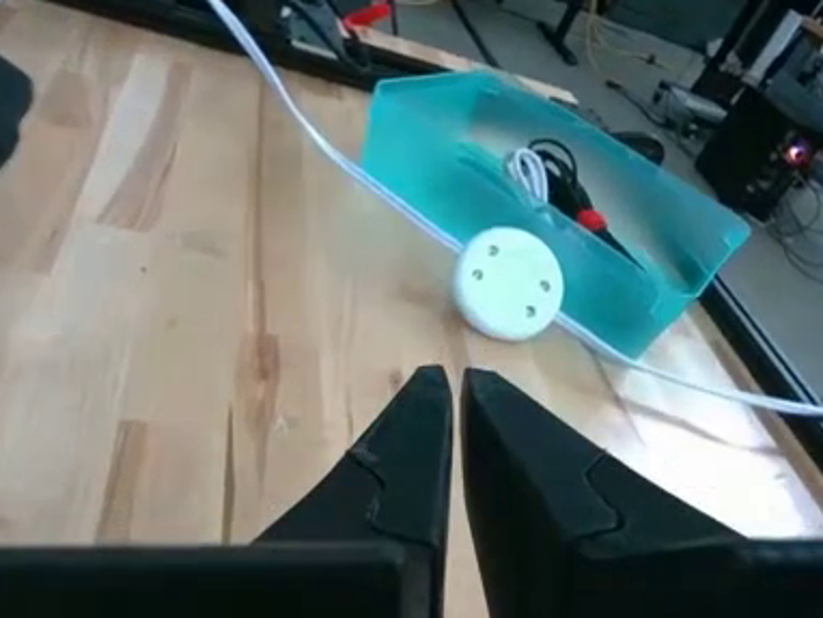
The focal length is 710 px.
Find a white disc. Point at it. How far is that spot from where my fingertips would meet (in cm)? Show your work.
Where the fingertips would meet: at (470, 405), depth ≈ 10.9 cm
White disc: at (507, 276), depth ≈ 42.0 cm
Forward = object depth − fingertip depth = 42.0 − 10.9 = 31.1 cm
Right of the fingertips ≈ 5.2 cm
Down from the fingertips ≈ -2.4 cm
Total distance = √(forward² + right² + down²) = √(31.1² + 5.2² + (-2.4)²) = 31.6 cm
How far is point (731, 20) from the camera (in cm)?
457.0
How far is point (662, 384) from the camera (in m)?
0.45
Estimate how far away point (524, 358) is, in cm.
41.5
